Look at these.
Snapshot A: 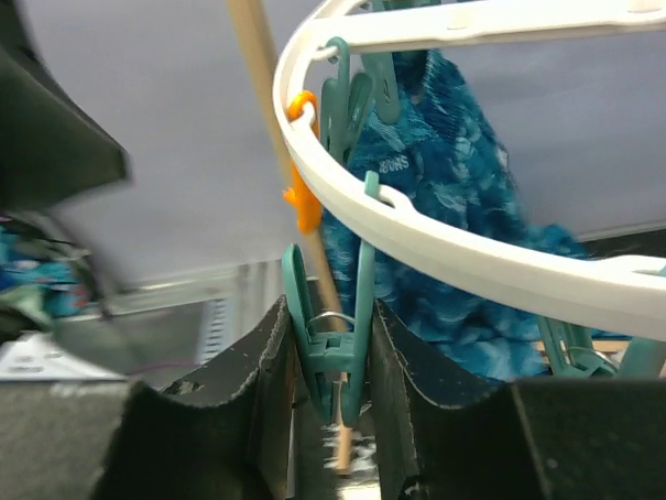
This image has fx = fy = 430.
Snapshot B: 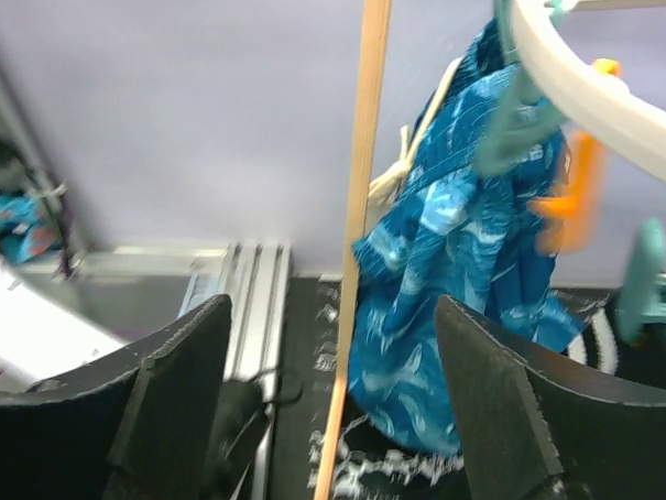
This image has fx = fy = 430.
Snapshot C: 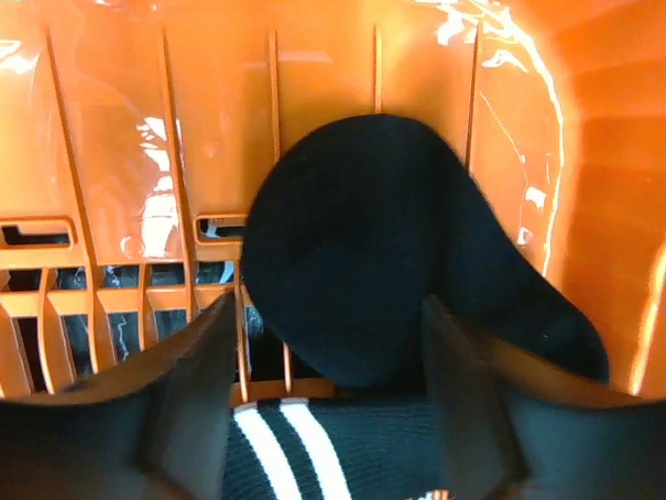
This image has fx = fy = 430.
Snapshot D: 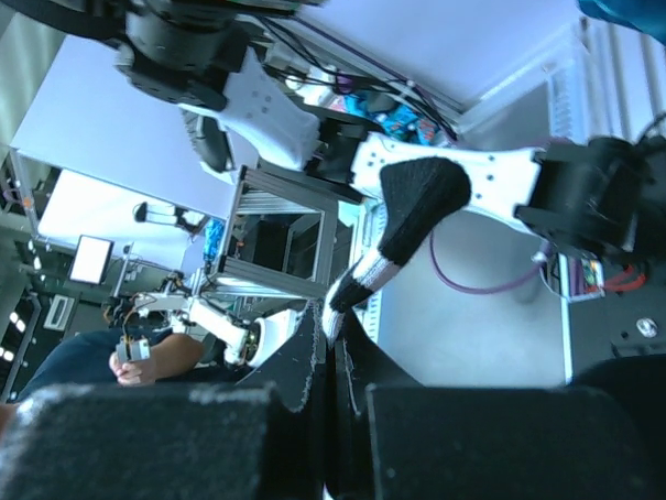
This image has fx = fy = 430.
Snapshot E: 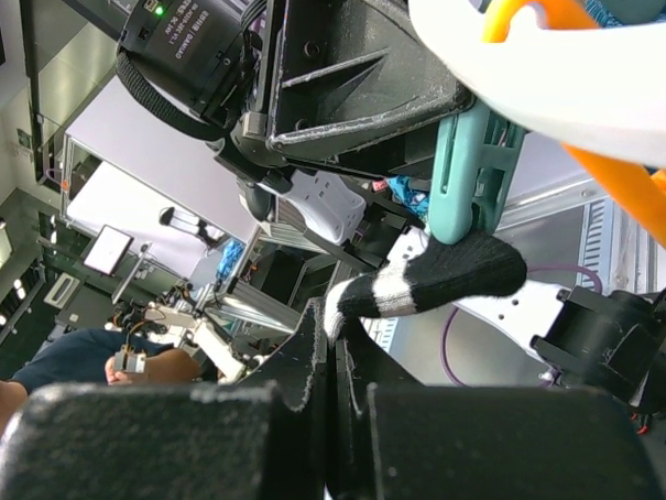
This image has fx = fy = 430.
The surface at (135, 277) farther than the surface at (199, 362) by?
Around 1756 mm.

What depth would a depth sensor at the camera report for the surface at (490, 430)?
Around 32 mm.

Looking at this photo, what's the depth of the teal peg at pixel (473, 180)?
Around 111 mm.

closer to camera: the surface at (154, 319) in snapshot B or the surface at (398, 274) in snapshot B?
The surface at (398, 274) in snapshot B.

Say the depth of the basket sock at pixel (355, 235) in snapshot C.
Around 147 mm.

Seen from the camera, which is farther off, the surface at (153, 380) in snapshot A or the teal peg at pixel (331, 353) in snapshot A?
The surface at (153, 380) in snapshot A.

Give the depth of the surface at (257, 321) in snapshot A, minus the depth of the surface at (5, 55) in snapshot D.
-2508 mm.

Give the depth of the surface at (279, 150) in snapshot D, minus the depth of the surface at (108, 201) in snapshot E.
-2342 mm.

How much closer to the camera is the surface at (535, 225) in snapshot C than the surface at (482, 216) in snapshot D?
426 mm.

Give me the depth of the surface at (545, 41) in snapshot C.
Around 143 mm.

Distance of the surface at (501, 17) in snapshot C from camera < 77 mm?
No.

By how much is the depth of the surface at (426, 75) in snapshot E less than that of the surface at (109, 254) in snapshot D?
2655 mm.

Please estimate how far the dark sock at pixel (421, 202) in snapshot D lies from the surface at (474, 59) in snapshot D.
Around 598 mm.

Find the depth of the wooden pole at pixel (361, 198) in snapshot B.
Around 267 mm.

